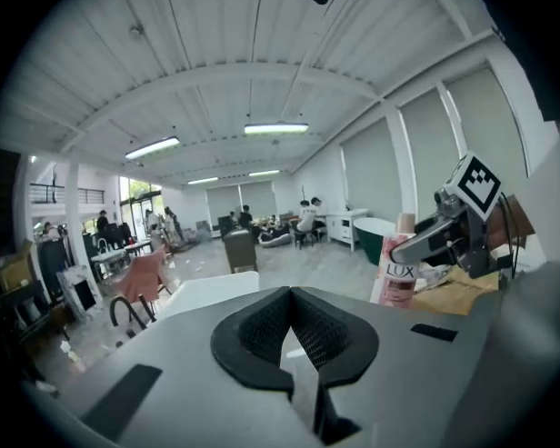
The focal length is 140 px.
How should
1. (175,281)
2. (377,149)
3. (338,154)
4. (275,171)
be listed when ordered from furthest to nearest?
(275,171) > (338,154) > (175,281) > (377,149)

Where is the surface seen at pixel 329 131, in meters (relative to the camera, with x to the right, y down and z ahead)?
(1.222, -2.326, 2.925)

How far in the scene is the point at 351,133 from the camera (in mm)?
2463

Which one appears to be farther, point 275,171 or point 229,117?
point 275,171

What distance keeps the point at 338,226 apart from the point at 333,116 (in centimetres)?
243.9

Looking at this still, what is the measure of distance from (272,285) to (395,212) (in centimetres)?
244.3

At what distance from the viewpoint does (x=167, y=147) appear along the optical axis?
248.5 cm

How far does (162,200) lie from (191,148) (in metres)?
3.99

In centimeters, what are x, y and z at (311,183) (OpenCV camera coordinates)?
(112.1, -147.3, 474.5)

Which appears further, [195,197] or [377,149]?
[195,197]

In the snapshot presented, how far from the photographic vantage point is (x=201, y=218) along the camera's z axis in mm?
5367

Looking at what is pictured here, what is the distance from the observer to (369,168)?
2376 millimetres

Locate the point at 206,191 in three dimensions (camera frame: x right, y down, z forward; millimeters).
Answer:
(-3009, -1329, 5234)

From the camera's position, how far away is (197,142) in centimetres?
265.1

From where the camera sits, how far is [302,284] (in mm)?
1847

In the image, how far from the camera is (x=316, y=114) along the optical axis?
7.494ft

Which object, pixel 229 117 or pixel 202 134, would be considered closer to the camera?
pixel 229 117

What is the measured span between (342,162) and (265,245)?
119.57 inches

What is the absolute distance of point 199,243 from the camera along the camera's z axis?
5527mm

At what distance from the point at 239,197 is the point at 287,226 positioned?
2465mm

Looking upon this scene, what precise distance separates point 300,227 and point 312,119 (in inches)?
96.83

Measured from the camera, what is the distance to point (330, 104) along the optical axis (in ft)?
6.42

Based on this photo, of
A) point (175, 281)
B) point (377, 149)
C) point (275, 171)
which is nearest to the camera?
point (377, 149)
